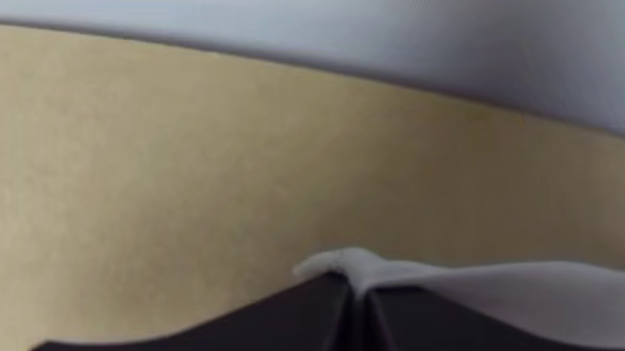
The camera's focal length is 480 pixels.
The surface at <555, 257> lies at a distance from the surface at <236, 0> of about 13.8 centimeters.
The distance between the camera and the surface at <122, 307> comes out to 11.5 centimeters.
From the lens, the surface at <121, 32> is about 16.7 centimeters away.
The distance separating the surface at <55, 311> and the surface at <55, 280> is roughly 0.9 centimeters.
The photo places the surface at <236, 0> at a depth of 15.3 centimeters.
